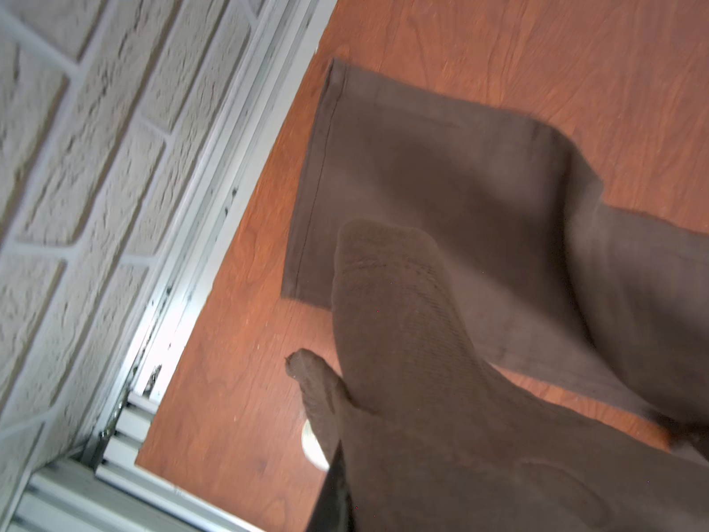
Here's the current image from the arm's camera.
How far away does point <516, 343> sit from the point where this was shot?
~0.277 meters

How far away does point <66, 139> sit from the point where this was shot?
~0.210 meters

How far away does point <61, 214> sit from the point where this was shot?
~0.226 meters

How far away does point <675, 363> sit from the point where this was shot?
~0.266 meters

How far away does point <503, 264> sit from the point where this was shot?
~0.283 meters

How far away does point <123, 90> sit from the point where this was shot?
~0.233 meters

